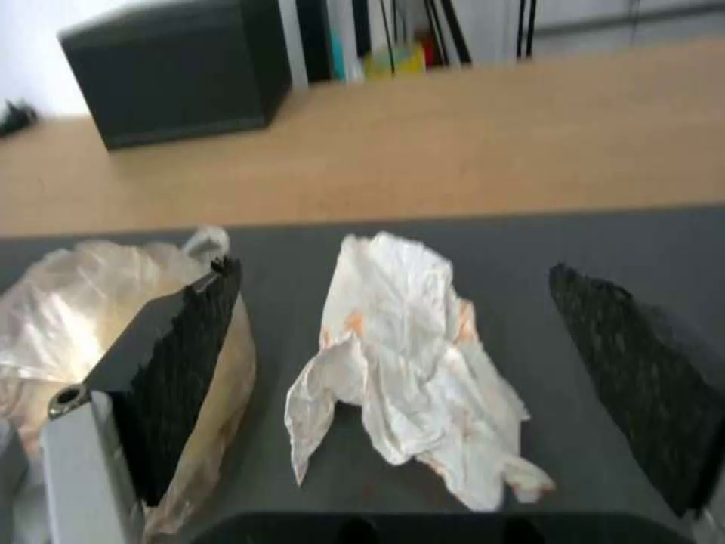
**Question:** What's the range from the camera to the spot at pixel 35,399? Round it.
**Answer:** 12 centimeters

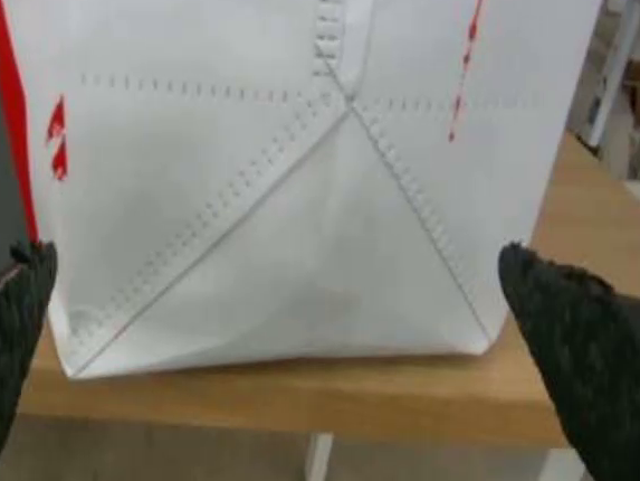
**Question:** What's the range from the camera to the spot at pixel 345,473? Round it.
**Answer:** 122 centimeters

